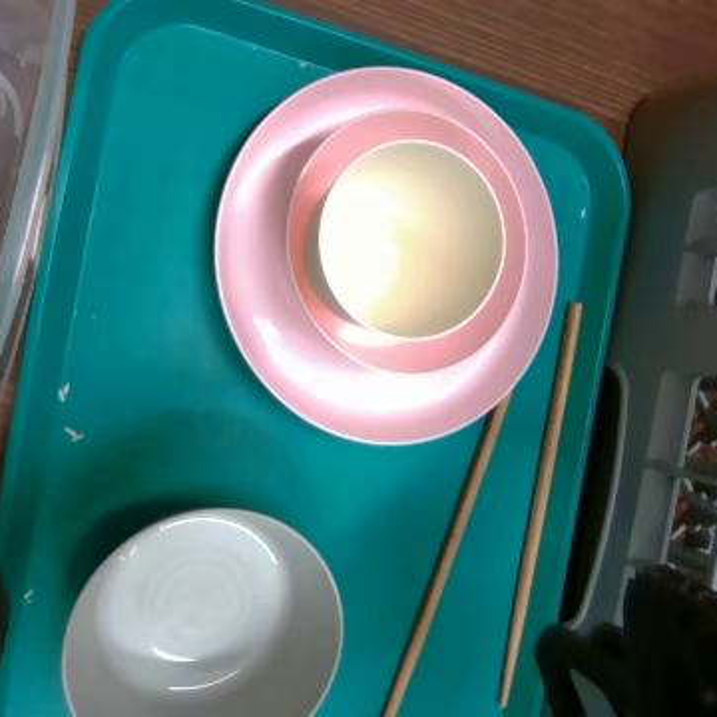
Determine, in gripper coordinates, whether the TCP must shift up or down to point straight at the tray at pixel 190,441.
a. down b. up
a

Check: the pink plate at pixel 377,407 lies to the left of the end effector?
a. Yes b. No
b

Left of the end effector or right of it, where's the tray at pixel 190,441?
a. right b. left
b

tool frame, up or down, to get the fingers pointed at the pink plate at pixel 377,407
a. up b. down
b

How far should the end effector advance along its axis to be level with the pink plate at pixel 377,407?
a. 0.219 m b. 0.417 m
a

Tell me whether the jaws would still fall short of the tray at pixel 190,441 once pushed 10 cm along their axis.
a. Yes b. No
a

